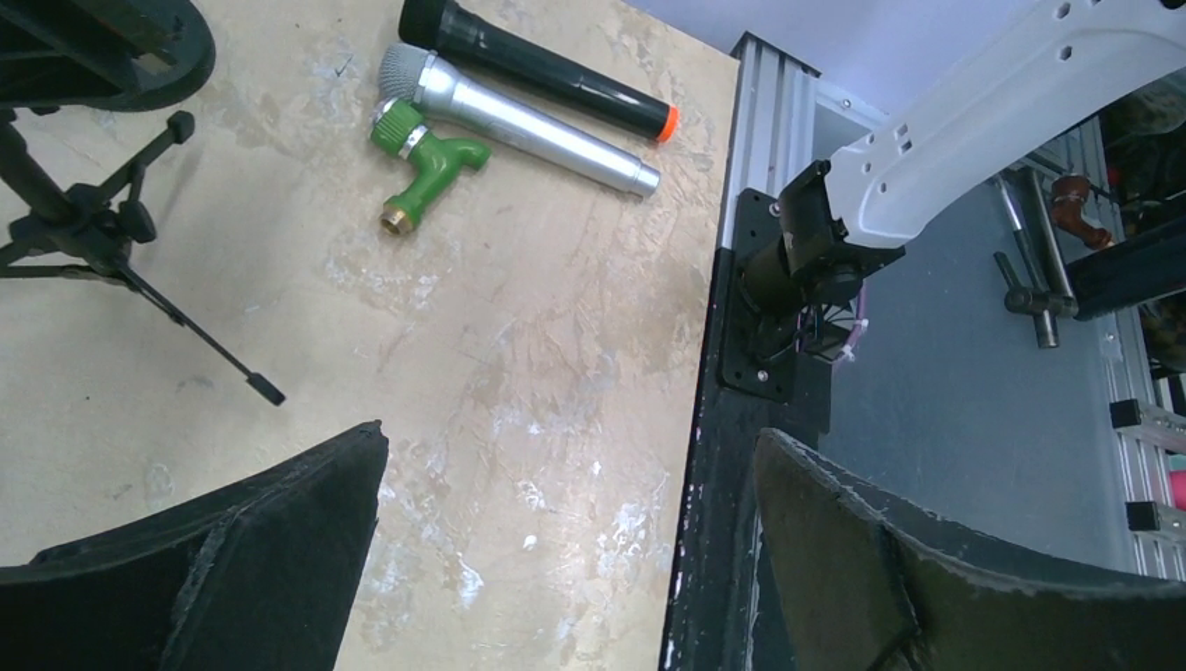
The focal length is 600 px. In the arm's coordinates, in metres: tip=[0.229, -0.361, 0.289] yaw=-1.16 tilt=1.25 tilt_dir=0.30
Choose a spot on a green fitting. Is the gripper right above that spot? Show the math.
Green fitting: pixel (402, 136)
Going straight down, the gripper lands at: (450, 529)
Error right in the picture ~ -0.064 m
Error up in the picture ~ 0.267 m
Picture right, in the arm's axes = (cos(yaw), sin(yaw)) = (cos(-1.16), sin(-1.16)) = (0.399, -0.917)
Picture up, in the arm's axes = (-sin(yaw), cos(yaw)) = (0.917, 0.399)
Move = error right * picture right + error up * picture up = -0.064 * (0.399, -0.917) + 0.267 * (0.917, 0.399) = (0.219, 0.165) m
New position = tip + move = (0.229, -0.361) + (0.219, 0.165) = (0.448, -0.196) m
Distance to move = sqrt(0.219**2 + 0.165**2) = 0.274 m
Lined up (within 0.02 m)? 0.274 >= 0.02, so no
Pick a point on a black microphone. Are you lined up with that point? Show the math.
Black microphone: pixel (442, 28)
Going straight down, the gripper lands at: (450, 529)
Error right in the picture ~ -0.046 m
Error up in the picture ~ 0.362 m
Picture right, in the arm's axes = (cos(yaw), sin(yaw)) = (cos(-1.16), sin(-1.16)) = (0.399, -0.917)
Picture up, in the arm's axes = (-sin(yaw), cos(yaw)) = (0.917, 0.399)
Move = error right * picture right + error up * picture up = -0.046 * (0.399, -0.917) + 0.362 * (0.917, 0.399) = (0.314, 0.187) m
New position = tip + move = (0.229, -0.361) + (0.314, 0.187) = (0.543, -0.174) m
Distance to move = sqrt(0.314**2 + 0.187**2) = 0.365 m
Lined up (within 0.02 m)? 0.365 >= 0.02, so no
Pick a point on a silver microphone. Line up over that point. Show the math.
Silver microphone: pixel (421, 80)
Going straight down, the gripper lands at: (450, 529)
Error right in the picture ~ -0.056 m
Error up in the picture ~ 0.307 m
Picture right, in the arm's axes = (cos(yaw), sin(yaw)) = (cos(-1.16), sin(-1.16)) = (0.399, -0.917)
Picture up, in the arm's axes = (-sin(yaw), cos(yaw)) = (0.917, 0.399)
Move = error right * picture right + error up * picture up = -0.056 * (0.399, -0.917) + 0.307 * (0.917, 0.399) = (0.259, 0.174) m
New position = tip + move = (0.229, -0.361) + (0.259, 0.174) = (0.488, -0.187) m
Distance to move = sqrt(0.259**2 + 0.174**2) = 0.312 m
Already lined up (within 0.02 m)? 0.312 >= 0.02, so no
